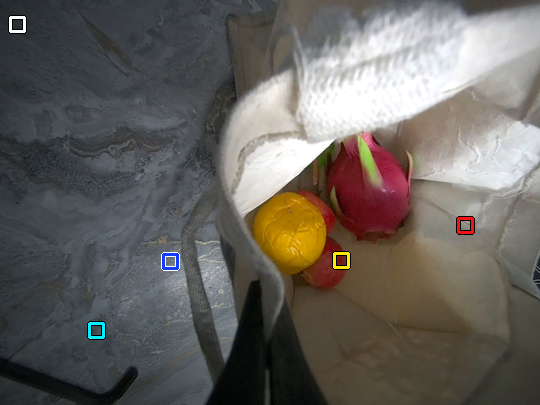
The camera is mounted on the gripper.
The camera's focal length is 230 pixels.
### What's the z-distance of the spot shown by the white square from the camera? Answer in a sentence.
The spot shown by the white square sits 0.175 m from the camera.

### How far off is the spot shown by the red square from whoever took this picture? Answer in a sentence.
The spot shown by the red square sits 0.223 m from the camera.

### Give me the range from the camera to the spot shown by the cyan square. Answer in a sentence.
The spot shown by the cyan square lies at roughly 0.234 m from the camera.

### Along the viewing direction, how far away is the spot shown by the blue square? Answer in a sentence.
The distance between the camera and the spot shown by the blue square comes out to 0.253 m.

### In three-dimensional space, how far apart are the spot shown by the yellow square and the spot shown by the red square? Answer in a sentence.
The 3D distance between the spot shown by the yellow square and the spot shown by the red square comes to 0.124 m.

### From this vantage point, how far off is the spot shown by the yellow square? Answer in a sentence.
Relative to the camera, the spot shown by the yellow square sits at a depth of 0.244 m.

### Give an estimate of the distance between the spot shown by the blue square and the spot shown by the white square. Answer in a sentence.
Between the spot shown by the blue square and the spot shown by the white square, the distance is 0.228 m.

